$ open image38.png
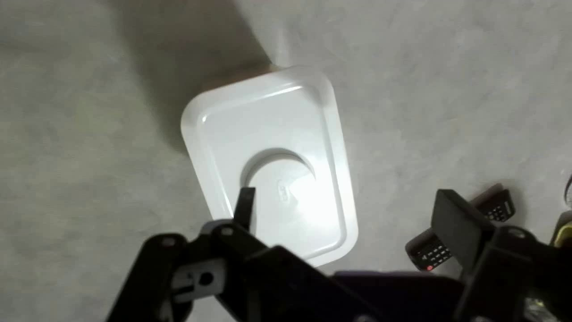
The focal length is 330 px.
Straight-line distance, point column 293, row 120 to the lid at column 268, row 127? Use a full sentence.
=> The vector from point column 293, row 120 to the lid at column 268, row 127 has a length of 1.8 centimeters.
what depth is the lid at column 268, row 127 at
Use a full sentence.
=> The camera sees the lid at column 268, row 127 at a depth of 22.0 centimeters.
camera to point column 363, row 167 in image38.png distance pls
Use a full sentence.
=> Point column 363, row 167 in image38.png has a depth from the camera of 43.7 centimeters.
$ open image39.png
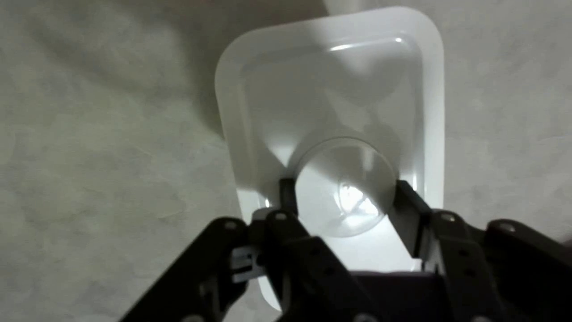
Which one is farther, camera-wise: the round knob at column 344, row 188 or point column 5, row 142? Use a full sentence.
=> Comparing how far the round knob at column 344, row 188 and point column 5, row 142 are from the camera, the farther is point column 5, row 142.
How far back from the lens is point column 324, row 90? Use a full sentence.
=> Looking through the camera, point column 324, row 90 is about 15.3 centimeters away.
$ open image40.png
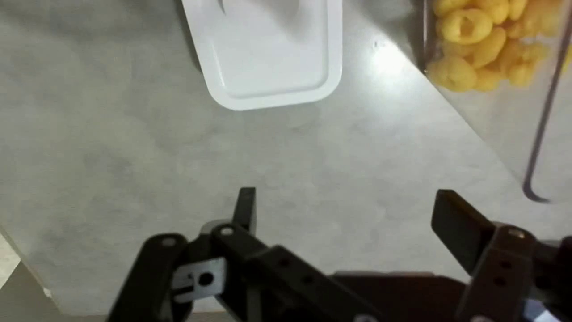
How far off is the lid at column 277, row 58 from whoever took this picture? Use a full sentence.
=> The distance between the lens and the lid at column 277, row 58 is 27.8 centimeters.
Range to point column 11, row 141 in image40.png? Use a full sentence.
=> The estimated depth of point column 11, row 141 in image40.png from the camera is 32.2 centimeters.
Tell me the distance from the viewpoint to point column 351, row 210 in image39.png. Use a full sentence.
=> Looking through the camera, point column 351, row 210 in image39.png is about 16.3 centimeters away.
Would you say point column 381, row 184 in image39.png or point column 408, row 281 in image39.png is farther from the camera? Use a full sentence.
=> Between point column 381, row 184 in image39.png and point column 408, row 281 in image39.png, the more distant from the lens is point column 381, row 184 in image39.png.
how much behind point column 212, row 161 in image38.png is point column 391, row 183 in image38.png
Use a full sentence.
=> Measured from the camera, point column 391, row 183 in image38.png sits behind point column 212, row 161 in image38.png by 23.4 centimeters.
